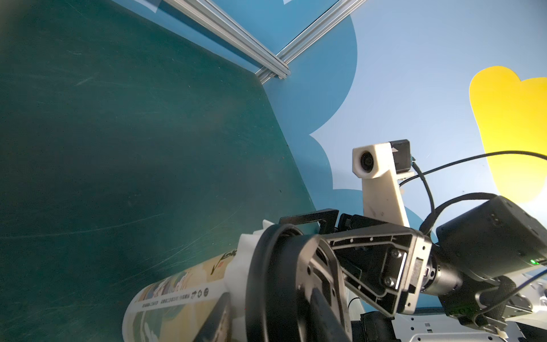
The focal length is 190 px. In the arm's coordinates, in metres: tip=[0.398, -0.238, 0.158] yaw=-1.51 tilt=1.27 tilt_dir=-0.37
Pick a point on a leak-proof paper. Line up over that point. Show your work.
Leak-proof paper: pixel (246, 246)
Where the gripper would land: (271, 288)
Error right in the picture ≈ -0.010 m
Error up in the picture ≈ 0.019 m
Picture right, in the arm's axes = (cos(yaw), sin(yaw)) = (cos(-1.51), sin(-1.51)) = (0.061, -0.998)
Picture up, in the arm's axes = (-sin(yaw), cos(yaw)) = (0.998, 0.061)
Move = error right × picture right + error up × picture up = -0.010 × (0.061, -0.998) + 0.019 × (0.998, 0.061) = (0.018, 0.011) m
Target = tip + move = (0.398, -0.238) + (0.018, 0.011) = (0.416, -0.227) m
Distance to move = √(0.018² + 0.011²) = 0.021 m
Lined up to begin with (within 0.02 m)? 0.021 ≥ 0.02, so no
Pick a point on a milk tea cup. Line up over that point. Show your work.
Milk tea cup: pixel (177, 296)
Where the gripper would land: (271, 288)
Error right in the picture ≈ -0.010 m
Error up in the picture ≈ -0.001 m
Picture right, in the arm's axes = (cos(yaw), sin(yaw)) = (cos(-1.51), sin(-1.51)) = (0.061, -0.998)
Picture up, in the arm's axes = (-sin(yaw), cos(yaw)) = (0.998, 0.061)
Move = error right × picture right + error up × picture up = -0.010 × (0.061, -0.998) + (-0.001) × (0.998, 0.061) = (-0.002, 0.010) m
Target = tip + move = (0.398, -0.238) + (-0.002, 0.010) = (0.396, -0.228) m
Distance to move = √((-0.002)² + 0.010²) = 0.010 m
Lined up to begin with (within 0.02 m)? 0.010 < 0.02, so yes
